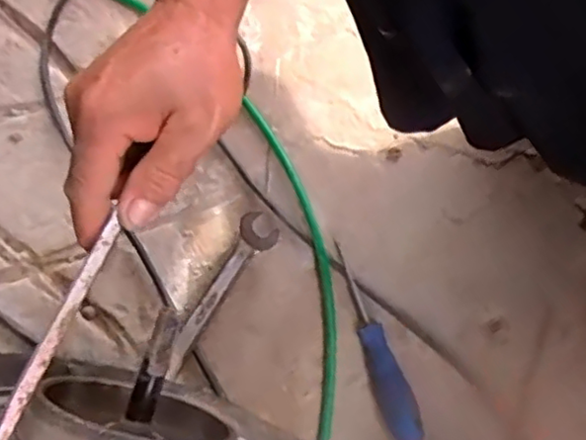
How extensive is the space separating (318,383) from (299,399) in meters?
0.02

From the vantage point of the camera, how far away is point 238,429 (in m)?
0.49

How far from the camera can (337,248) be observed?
0.57 metres

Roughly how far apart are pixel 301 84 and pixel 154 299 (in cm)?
24.8

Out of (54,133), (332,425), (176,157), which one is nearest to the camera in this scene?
(176,157)

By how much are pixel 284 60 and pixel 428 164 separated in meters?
0.18

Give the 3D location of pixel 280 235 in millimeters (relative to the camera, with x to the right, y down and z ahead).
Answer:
(-11, 14, 572)

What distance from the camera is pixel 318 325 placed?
0.57 m

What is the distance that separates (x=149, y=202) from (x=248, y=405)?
279 mm

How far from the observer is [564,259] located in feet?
1.91

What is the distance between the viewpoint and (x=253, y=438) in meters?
0.49

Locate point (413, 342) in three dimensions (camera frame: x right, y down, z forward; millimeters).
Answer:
(107, 108, 554)

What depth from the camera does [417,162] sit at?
1.965ft

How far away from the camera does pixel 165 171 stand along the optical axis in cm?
32.4

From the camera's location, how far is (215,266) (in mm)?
579

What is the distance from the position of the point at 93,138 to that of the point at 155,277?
0.892ft

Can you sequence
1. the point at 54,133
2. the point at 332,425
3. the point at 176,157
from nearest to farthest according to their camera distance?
the point at 176,157 → the point at 332,425 → the point at 54,133

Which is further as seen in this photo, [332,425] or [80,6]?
[80,6]

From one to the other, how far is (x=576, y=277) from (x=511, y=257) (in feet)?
0.21

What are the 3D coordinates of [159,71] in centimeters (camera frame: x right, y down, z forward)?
(-6.6, -7.4, 31.6)

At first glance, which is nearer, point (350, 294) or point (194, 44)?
point (194, 44)

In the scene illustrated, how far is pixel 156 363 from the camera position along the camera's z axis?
15.06 inches

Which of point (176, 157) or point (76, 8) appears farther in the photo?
point (76, 8)
